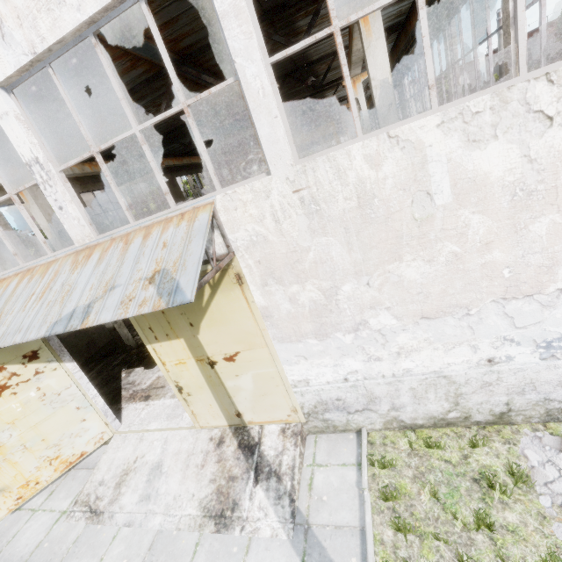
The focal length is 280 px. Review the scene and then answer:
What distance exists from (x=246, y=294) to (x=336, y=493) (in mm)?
3898

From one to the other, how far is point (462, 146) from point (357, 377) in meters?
4.03

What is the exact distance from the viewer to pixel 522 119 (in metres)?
3.27

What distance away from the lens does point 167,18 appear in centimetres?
770

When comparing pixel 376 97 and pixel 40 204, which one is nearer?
pixel 376 97

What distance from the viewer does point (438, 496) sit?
4355 millimetres

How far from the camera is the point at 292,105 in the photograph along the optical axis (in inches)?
957

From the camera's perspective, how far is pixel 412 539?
412cm

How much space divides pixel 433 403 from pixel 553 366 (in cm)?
191

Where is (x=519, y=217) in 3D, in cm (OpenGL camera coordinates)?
(313, 84, -369)

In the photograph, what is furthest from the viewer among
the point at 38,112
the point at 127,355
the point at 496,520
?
the point at 127,355

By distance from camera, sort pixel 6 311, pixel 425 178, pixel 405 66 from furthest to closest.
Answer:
pixel 405 66 > pixel 6 311 > pixel 425 178

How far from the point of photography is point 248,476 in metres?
5.66

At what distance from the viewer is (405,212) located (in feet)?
13.0

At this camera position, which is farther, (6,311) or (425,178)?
(6,311)

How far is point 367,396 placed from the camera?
18.0 ft

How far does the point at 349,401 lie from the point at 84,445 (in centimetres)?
707

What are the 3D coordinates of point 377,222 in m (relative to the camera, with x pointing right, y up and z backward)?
(1.40, 0.85, -4.08)

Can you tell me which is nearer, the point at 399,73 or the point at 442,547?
the point at 442,547

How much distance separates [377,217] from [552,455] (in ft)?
15.5

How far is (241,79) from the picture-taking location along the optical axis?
368 centimetres

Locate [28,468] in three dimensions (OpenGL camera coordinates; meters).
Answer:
(-6.04, -4.49, -6.73)

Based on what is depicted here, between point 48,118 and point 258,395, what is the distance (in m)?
12.7
